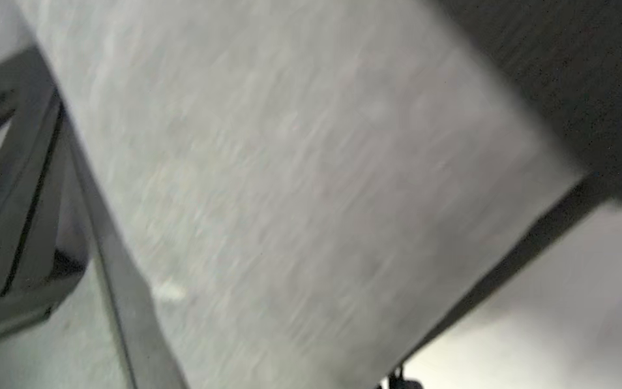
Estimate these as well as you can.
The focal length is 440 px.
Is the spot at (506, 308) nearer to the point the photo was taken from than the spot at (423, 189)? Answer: no
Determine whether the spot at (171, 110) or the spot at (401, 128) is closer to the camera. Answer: spot at (401, 128)
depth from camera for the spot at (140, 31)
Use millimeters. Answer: 124
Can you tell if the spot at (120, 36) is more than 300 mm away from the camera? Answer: no
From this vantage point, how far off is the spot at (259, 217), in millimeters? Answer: 101
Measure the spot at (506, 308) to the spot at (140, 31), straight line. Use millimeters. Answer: 118
